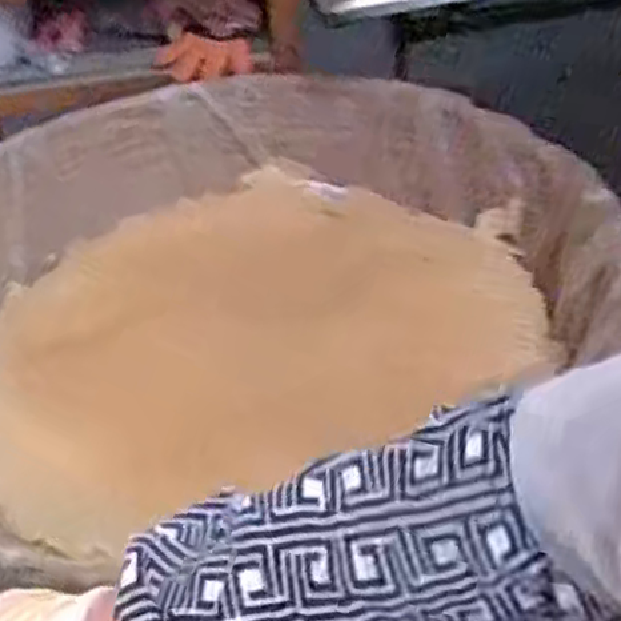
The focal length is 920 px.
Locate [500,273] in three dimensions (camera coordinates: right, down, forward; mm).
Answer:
(201, -40, 1003)

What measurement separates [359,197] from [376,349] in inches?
8.91

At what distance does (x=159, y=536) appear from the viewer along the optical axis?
0.442 metres

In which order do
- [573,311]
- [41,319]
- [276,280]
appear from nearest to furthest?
[573,311] < [41,319] < [276,280]

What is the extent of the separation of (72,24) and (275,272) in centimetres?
48.7

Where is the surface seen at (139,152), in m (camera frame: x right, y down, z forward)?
(-0.233, -0.215, 1.234)

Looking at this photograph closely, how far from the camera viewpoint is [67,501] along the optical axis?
0.860m

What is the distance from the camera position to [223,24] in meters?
1.278

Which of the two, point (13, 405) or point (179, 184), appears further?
point (179, 184)

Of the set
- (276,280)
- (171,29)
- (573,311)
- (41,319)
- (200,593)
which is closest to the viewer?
(200,593)

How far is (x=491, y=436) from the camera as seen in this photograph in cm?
37.3

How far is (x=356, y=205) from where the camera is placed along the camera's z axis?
1.193 m

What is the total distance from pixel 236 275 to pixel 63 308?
0.223 metres

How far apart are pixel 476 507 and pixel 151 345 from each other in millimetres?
747

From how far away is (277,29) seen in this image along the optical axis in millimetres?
1290

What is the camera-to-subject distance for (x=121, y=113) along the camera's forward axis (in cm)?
120.0

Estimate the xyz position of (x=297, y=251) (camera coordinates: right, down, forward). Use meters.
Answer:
(-0.017, -0.076, 1.180)

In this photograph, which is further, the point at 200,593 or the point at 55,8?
the point at 55,8

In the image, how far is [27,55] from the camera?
129.4cm

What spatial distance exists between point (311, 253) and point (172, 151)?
0.246 metres

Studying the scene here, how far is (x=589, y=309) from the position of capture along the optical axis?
92.0cm

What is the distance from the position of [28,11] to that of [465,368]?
78.4 cm

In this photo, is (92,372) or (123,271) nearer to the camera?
(92,372)
